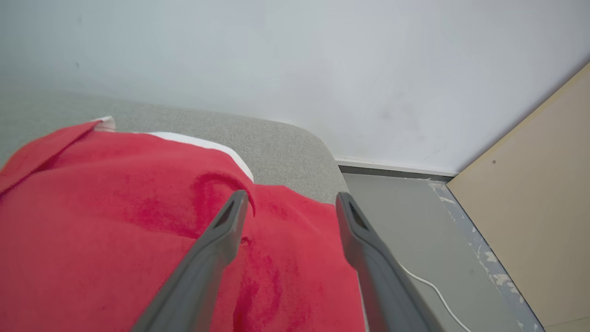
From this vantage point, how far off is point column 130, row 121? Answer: 286 millimetres.
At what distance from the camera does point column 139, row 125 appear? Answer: 287 millimetres.
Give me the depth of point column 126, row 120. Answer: 286 millimetres.
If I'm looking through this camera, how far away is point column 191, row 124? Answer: 318 millimetres.
